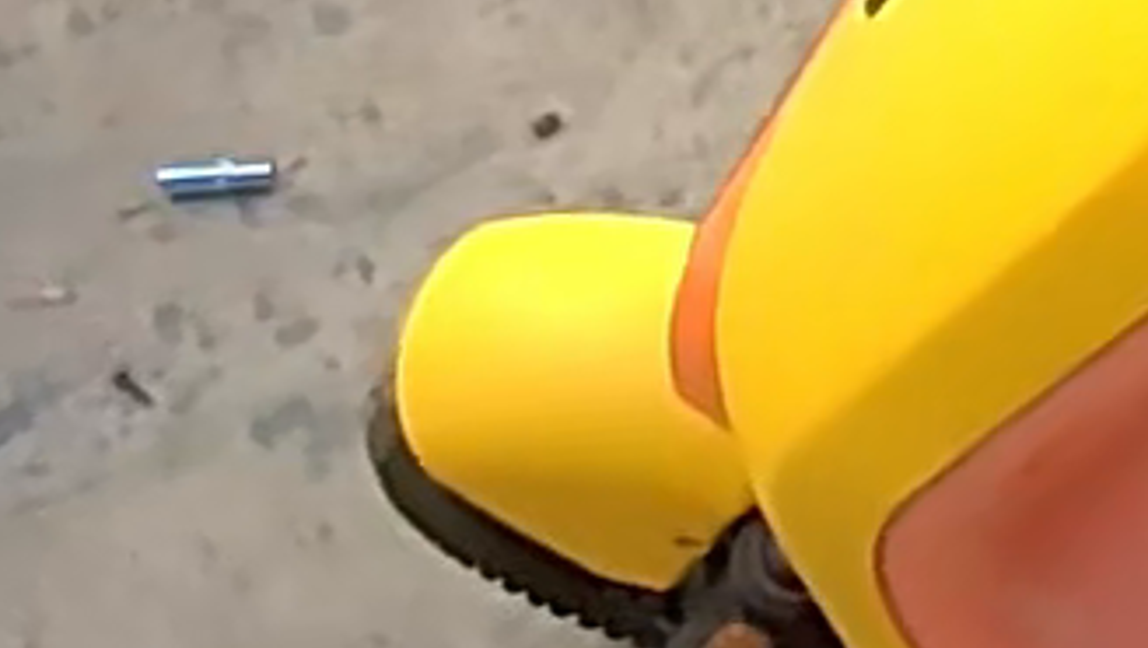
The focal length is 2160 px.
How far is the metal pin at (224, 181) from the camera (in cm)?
144.9
